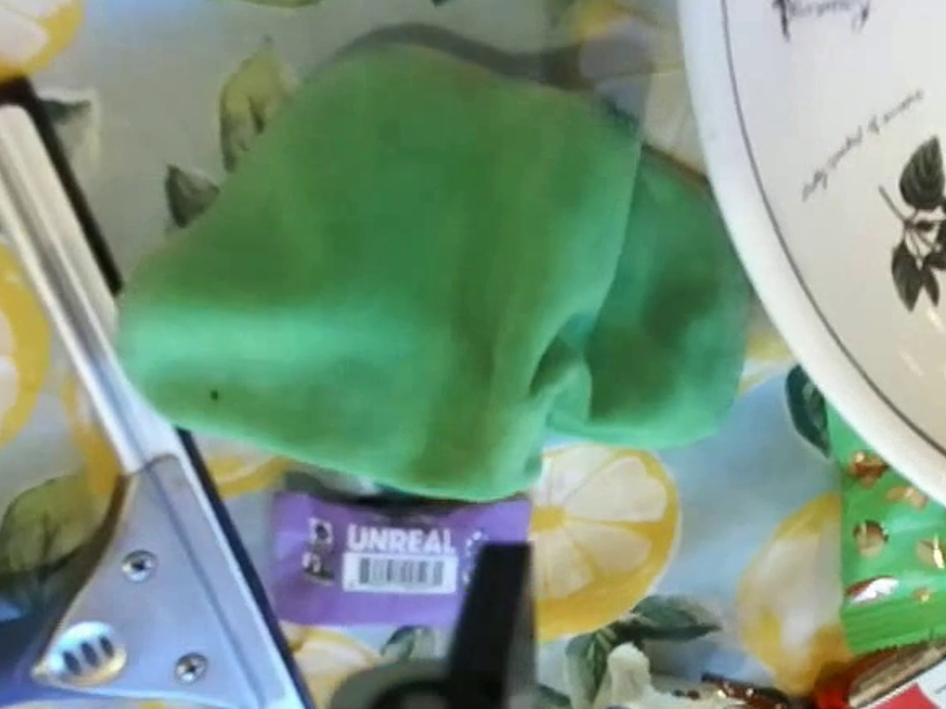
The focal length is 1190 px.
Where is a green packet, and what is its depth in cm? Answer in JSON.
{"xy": [943, 545], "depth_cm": 35.5}
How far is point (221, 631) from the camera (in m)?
0.354
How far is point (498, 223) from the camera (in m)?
0.282
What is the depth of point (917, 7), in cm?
28.9
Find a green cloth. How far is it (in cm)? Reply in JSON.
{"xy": [388, 273], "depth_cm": 28.4}
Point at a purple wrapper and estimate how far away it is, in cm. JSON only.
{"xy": [388, 558], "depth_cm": 35.0}
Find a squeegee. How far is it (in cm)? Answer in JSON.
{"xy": [156, 545], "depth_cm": 33.7}
